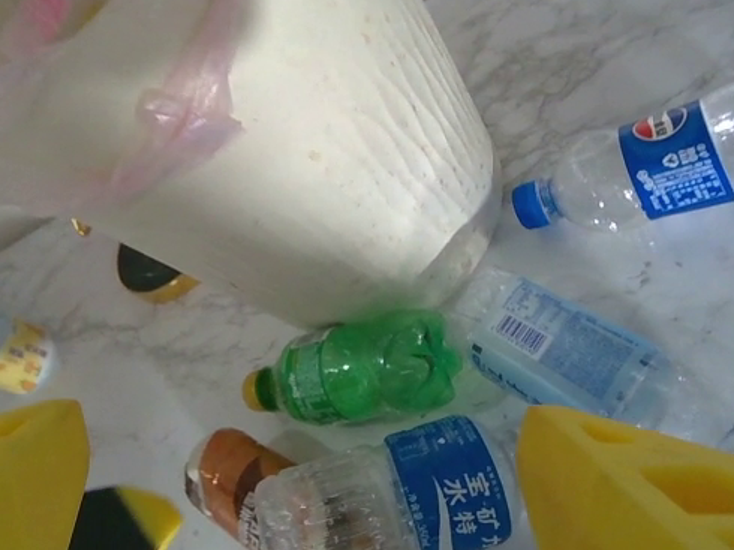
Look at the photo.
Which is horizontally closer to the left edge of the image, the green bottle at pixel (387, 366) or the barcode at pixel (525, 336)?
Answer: the green bottle
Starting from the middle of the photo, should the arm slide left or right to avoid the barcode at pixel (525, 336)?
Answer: left
